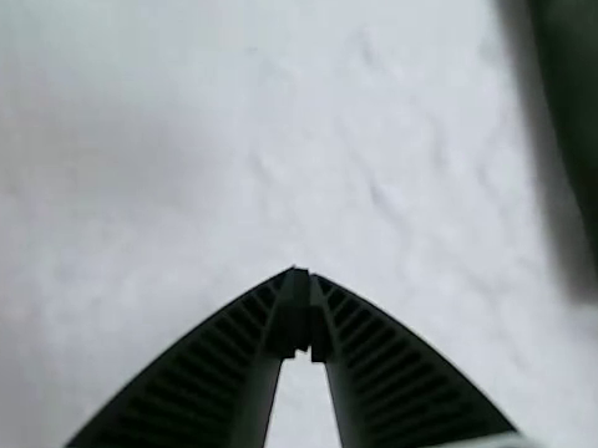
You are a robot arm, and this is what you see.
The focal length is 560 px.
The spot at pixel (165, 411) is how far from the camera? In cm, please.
~9.0 cm
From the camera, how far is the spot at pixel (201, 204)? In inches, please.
~7.2 in
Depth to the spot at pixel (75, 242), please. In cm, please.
~18.9 cm
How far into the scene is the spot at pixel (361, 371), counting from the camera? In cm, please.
~9.9 cm
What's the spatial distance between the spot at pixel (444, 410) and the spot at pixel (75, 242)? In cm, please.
~14.1 cm
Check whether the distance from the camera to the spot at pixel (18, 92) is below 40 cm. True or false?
true
